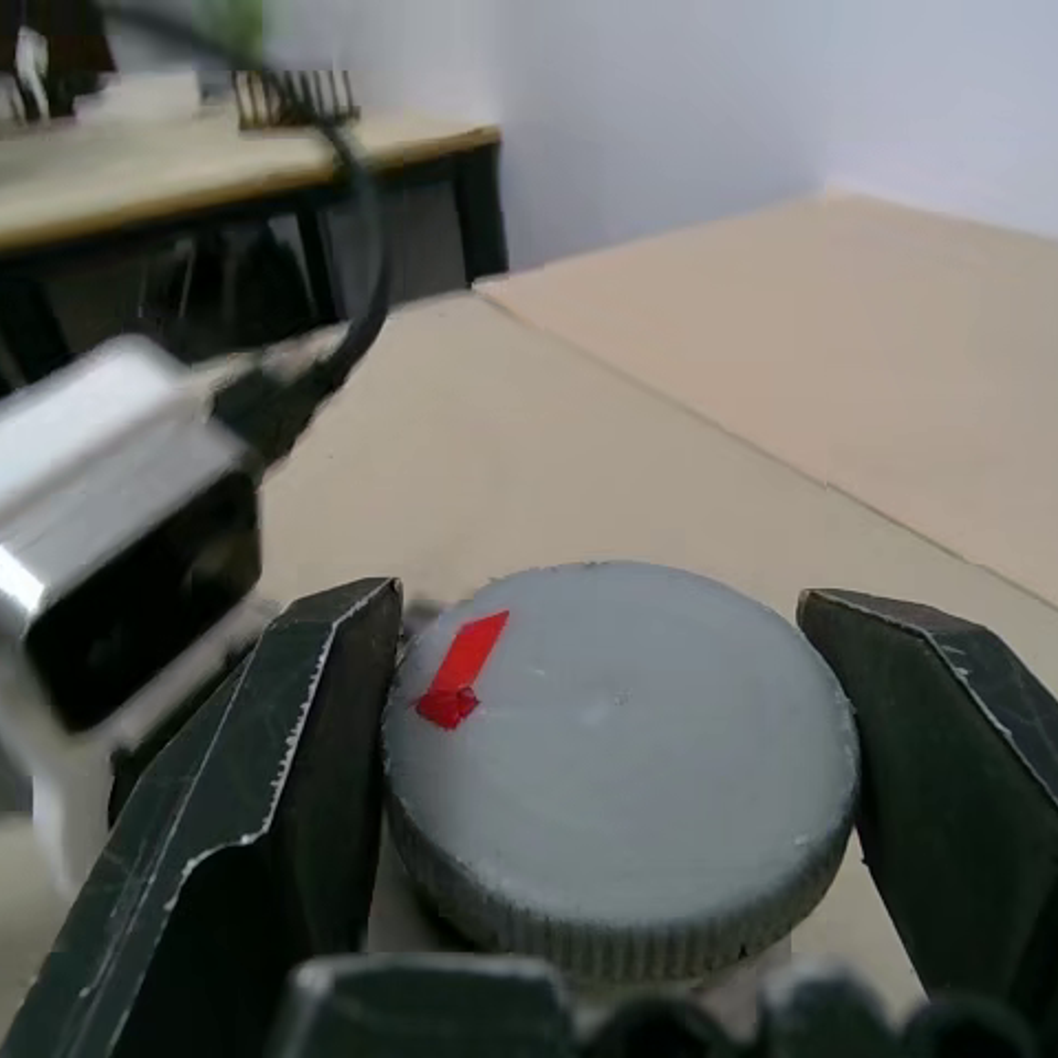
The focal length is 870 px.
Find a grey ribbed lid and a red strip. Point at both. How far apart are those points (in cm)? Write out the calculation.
Grey ribbed lid: at (629, 814), depth: about 7.6 cm
Red strip: at (448, 699), depth: about 8.6 cm
Offset across the image: about 1.9 cm
Depth offset = 8.6 - 7.6 = 1.0 cm
Straight-line distance = sqrt(offset across the image^2 + depth offset^2) = sqrt(1.9^2 + 1.0^2) = 2.1 cm
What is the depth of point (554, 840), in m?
0.07
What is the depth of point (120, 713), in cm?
14.1
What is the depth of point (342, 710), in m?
0.08
